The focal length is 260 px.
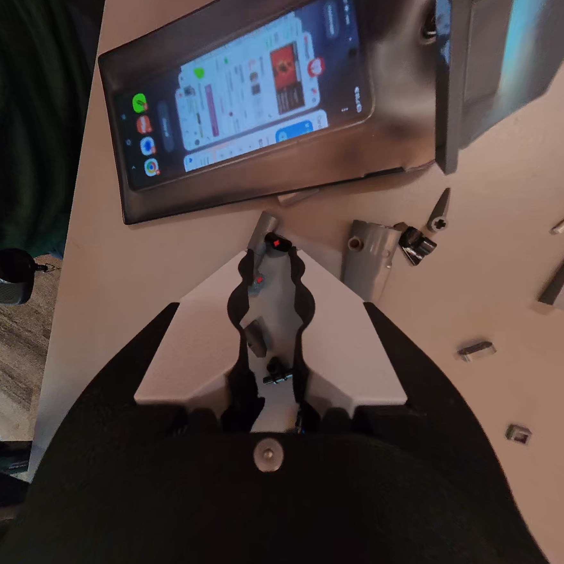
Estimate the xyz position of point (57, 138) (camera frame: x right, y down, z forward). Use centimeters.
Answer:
(-19.9, -12.6, 21.7)

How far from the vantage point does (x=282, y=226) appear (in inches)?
6.25

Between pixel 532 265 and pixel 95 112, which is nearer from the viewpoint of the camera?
pixel 532 265

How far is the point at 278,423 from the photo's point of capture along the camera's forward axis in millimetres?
177

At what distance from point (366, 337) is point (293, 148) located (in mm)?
106

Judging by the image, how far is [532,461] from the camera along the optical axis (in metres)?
0.141

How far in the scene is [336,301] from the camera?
9.5 cm

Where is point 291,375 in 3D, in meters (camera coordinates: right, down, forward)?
(0.005, 0.059, 0.165)

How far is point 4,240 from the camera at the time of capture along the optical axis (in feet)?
0.713

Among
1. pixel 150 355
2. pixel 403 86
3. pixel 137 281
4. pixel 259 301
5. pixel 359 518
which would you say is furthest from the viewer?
pixel 137 281

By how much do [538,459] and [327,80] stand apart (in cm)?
22.0

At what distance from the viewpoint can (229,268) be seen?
4.42 inches

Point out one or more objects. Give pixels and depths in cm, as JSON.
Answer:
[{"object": "lit phone", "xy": [237, 108], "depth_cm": 14.0}, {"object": "grey panel", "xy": [368, 261], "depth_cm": 13.7}, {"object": "black connector", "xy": [415, 245], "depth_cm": 13.8}]

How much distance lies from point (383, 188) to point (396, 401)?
115 millimetres

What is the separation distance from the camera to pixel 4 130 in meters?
0.179

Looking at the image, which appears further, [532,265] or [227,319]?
[532,265]

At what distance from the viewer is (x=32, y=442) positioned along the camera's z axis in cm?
26.8

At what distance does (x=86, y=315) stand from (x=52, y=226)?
11.4 centimetres
